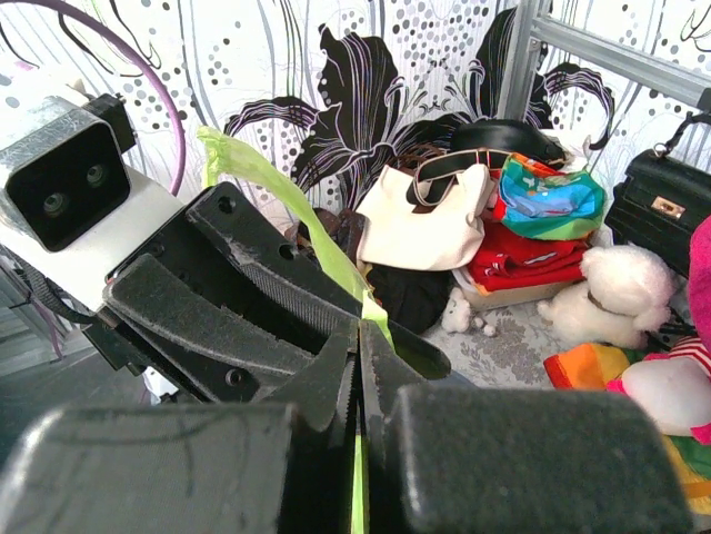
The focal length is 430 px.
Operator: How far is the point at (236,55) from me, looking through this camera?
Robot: 678 mm
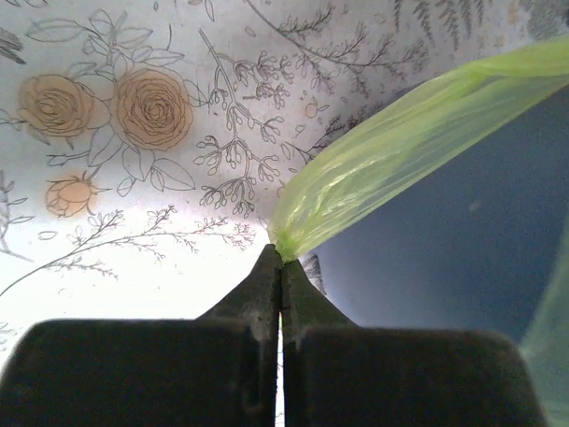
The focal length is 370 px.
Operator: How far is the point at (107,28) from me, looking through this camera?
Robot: 161 mm
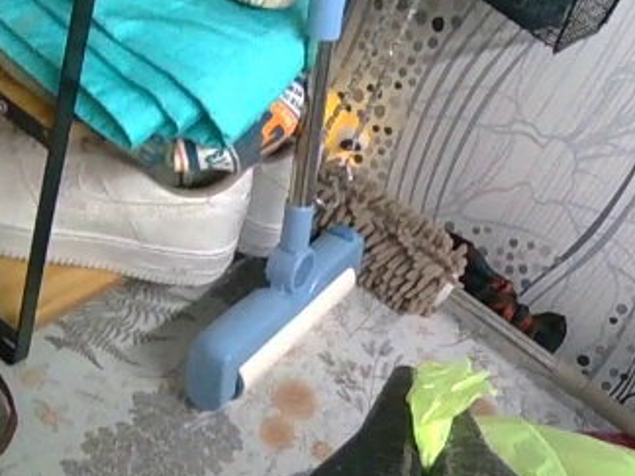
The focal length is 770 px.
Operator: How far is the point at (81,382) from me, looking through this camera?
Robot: 592 mm
